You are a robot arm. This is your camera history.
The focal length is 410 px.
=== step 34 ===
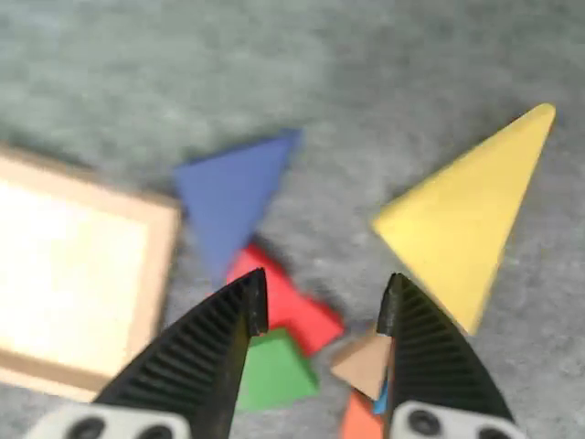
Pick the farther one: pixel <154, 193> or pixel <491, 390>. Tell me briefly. That's pixel <154, 193>.
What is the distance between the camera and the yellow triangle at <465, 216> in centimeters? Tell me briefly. The yellow triangle at <465, 216> sits about 14.7 centimeters away.
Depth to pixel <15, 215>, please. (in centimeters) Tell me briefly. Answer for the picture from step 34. I'd say 16.0 centimeters.
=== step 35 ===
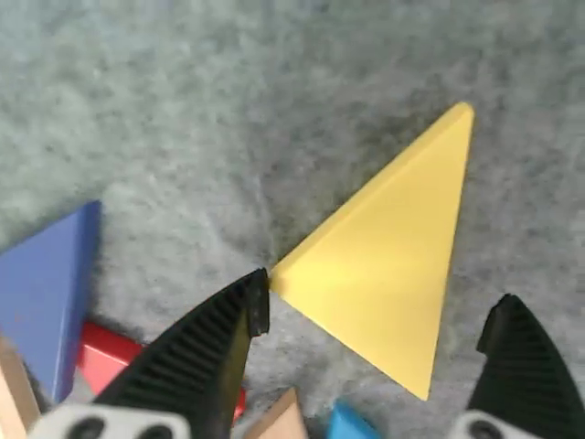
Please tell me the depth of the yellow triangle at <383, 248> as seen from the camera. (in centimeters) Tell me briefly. The camera is 10.5 centimeters from the yellow triangle at <383, 248>.
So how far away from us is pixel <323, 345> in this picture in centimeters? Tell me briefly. 13.8 centimeters.
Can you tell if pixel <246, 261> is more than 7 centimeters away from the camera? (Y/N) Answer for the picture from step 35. Y.
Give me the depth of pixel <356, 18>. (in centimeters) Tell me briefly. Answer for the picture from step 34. Maybe 12.7 centimeters.
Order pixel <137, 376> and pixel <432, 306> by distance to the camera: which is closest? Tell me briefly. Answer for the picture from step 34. Pixel <137, 376> is in front.
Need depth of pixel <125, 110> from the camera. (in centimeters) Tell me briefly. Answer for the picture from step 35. The depth is 10.1 centimeters.
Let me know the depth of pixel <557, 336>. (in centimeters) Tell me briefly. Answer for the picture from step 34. Roughly 18.4 centimeters.
